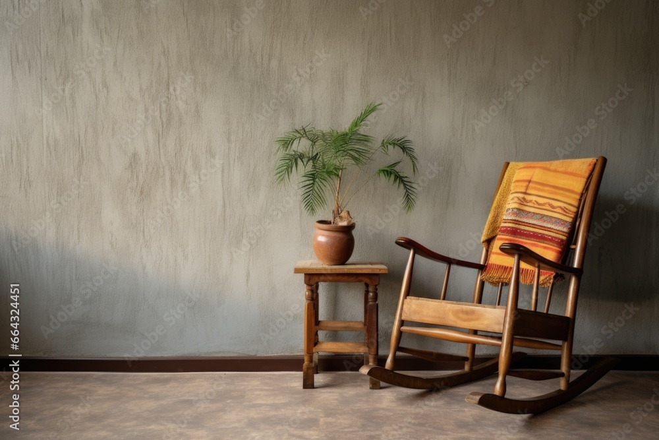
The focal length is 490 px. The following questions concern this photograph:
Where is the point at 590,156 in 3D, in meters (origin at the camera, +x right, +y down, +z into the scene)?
(1.41, -0.34, 2.66)

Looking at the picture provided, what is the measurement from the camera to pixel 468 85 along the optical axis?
8.62 feet

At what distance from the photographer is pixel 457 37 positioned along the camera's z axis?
8.59 ft

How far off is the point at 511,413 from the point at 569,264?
1.13 m

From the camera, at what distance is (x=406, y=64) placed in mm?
2613

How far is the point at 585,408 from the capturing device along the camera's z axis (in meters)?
2.09

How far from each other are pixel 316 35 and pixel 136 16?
0.94 metres

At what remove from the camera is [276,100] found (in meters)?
2.59

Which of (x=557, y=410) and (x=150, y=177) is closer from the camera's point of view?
(x=557, y=410)

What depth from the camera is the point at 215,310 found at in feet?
8.60

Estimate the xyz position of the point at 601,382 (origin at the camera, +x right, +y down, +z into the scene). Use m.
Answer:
(1.34, 0.80, 2.43)

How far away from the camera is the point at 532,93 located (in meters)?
2.64

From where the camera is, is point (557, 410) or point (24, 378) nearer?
point (557, 410)

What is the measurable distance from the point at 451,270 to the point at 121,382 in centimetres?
178

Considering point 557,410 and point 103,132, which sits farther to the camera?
point 103,132

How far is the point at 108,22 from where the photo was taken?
2.54 meters

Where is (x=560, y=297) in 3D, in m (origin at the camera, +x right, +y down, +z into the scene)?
(1.26, 0.42, 2.67)

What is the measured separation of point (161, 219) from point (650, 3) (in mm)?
2852

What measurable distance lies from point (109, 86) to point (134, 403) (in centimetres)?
157

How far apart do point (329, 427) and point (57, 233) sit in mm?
1740

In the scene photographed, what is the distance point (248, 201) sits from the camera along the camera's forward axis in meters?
2.61
